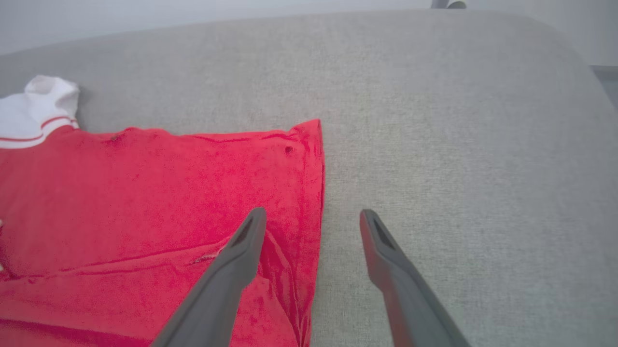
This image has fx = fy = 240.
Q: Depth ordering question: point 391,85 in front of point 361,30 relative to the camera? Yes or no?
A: Yes
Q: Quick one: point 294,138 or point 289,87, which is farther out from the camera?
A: Point 289,87
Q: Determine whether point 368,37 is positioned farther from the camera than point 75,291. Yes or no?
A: Yes
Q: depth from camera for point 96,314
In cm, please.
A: 17.8 centimeters
